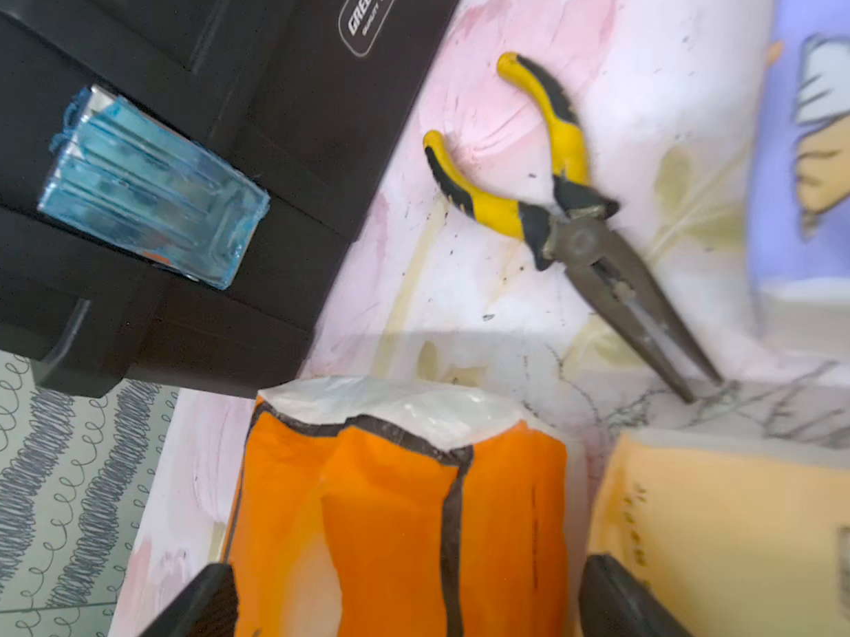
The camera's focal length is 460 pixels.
remaining TCP advance to the bright orange pack at pixel (394, 560) - 0.3 in
the bright orange pack at pixel (394, 560) L-R distance from jaws - left 0.1 in
